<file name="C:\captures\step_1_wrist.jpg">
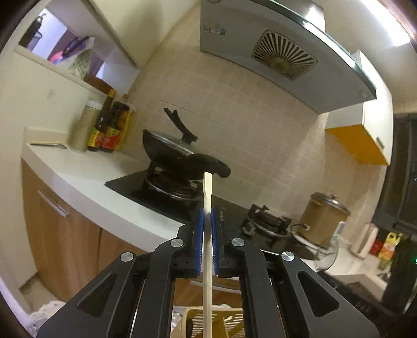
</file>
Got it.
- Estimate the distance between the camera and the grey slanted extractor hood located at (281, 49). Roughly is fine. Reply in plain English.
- The camera is 21 inches from the grey slanted extractor hood located at (281, 49).
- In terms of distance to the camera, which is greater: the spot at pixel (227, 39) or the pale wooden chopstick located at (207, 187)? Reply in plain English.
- The farther one is the spot at pixel (227, 39).
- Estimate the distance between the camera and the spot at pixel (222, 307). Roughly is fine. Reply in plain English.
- 10 inches.
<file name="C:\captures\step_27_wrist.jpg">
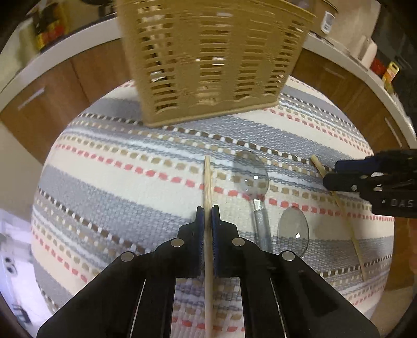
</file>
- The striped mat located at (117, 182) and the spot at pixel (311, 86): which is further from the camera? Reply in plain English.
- The spot at pixel (311, 86) sits farther back.
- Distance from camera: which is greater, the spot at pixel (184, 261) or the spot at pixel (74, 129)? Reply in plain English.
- It's the spot at pixel (74, 129).
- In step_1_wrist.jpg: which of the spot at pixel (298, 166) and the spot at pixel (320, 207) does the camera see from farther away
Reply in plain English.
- It's the spot at pixel (298, 166).
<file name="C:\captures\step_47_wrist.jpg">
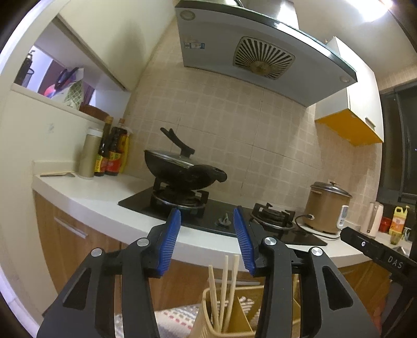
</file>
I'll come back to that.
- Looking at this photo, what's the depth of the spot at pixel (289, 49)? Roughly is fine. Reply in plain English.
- Its depth is about 20 inches.
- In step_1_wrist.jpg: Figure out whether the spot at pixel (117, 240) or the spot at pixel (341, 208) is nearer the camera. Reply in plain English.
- The spot at pixel (117, 240) sits closer.
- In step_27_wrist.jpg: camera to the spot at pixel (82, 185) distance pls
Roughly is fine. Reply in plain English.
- Maybe 5 inches.
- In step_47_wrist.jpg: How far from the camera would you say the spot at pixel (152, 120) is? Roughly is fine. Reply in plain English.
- 34 inches.
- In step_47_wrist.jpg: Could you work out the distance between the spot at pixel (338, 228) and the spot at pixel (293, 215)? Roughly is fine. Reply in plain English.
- About 11 inches apart.
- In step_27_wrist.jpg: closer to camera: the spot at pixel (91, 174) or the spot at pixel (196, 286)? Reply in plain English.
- Going with the spot at pixel (196, 286).
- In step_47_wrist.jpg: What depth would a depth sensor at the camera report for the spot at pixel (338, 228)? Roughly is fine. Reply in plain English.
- It's about 23 inches away.
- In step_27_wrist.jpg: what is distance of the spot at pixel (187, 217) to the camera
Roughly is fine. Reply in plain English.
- 5 inches or so.
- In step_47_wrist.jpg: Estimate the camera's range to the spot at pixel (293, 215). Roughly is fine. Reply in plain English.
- Around 26 inches.
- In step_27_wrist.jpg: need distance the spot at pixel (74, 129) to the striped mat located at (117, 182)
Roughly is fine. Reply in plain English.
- That's roughly 5 inches.
